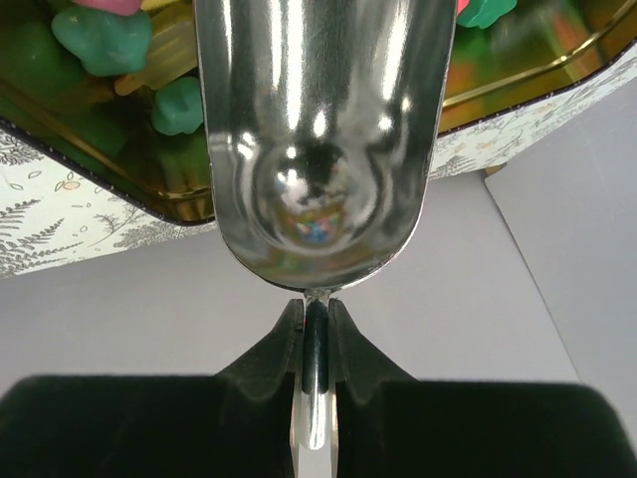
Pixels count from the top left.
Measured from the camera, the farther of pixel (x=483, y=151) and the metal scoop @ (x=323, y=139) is pixel (x=483, y=151).
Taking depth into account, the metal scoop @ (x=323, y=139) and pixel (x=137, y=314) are 29.8 cm apart.
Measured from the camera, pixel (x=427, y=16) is 8.6 cm away.
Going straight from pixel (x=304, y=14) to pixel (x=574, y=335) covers 55.2 cm.
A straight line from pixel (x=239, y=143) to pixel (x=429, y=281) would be 39.6 cm long.
